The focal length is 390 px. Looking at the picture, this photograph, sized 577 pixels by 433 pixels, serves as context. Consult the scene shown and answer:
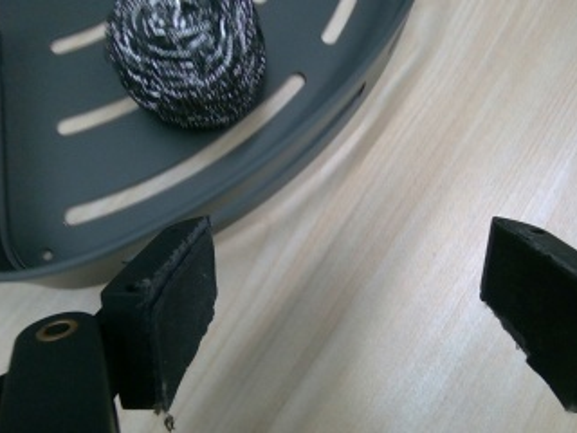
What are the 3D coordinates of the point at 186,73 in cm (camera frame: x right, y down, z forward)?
(-3.6, -5.1, 14.0)

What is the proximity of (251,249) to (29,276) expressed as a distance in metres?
0.07

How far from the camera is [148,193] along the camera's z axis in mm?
168

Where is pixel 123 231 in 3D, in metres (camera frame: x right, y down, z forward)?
(-0.067, 0.006, 0.164)

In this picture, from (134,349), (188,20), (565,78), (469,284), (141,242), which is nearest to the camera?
(134,349)

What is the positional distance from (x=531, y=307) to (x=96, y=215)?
0.16m

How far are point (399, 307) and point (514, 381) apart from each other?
0.178 ft

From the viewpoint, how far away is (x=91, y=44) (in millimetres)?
185

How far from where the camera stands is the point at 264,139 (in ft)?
0.57

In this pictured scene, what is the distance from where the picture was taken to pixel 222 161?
171 mm

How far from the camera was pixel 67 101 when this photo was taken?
0.585ft

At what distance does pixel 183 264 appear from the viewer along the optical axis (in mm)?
81

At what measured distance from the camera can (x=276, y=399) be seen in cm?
14.9

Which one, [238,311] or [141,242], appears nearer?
[141,242]

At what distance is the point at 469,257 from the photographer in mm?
162

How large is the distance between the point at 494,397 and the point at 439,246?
6.3cm

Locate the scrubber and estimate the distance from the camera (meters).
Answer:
(186, 58), 0.138 meters

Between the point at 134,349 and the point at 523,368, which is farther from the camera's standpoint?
the point at 523,368

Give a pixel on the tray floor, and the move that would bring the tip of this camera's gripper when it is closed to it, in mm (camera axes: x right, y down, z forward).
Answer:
(33, 163), offset (-126, -29, 60)
